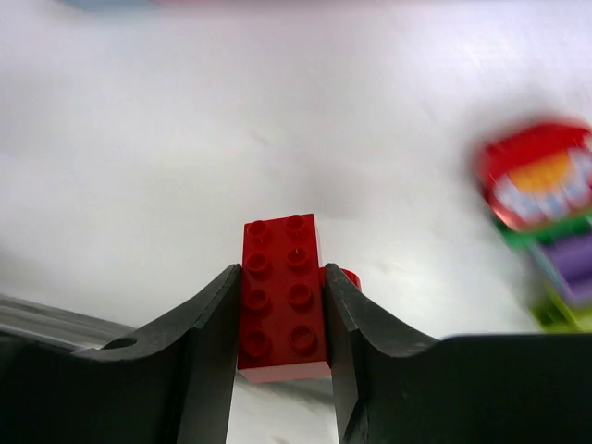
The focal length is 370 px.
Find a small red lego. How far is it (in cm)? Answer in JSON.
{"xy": [282, 346], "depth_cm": 11.9}
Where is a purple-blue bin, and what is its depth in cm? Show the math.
Location: (564, 261)
Opposite edges: (560, 239), (577, 306)
Size in the image = √((577 − 560)² + (306 − 239)²) = 69 px
Real size ≈ 4.1 cm
Distance from the camera = focal length × real size ÷ size in the image = 370 × 4.1 ÷ 69 = 22.0 cm
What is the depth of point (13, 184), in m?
0.376
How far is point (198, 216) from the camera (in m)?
0.331
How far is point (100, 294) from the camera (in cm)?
38.6
